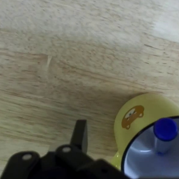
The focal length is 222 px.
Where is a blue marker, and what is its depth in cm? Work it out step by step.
Pixel: (166, 130)
Edge pixels: (155, 136), (176, 135)
Size in the image = sqrt((176 - 155)^2 + (136 - 135)^2) = 21 px
Real size ≈ 1.7 cm
Distance = focal length * real size / size in the image = 222 * 1.7 / 21 = 18.0 cm
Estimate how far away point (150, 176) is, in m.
0.255
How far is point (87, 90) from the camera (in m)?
0.261
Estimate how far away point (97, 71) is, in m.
0.254
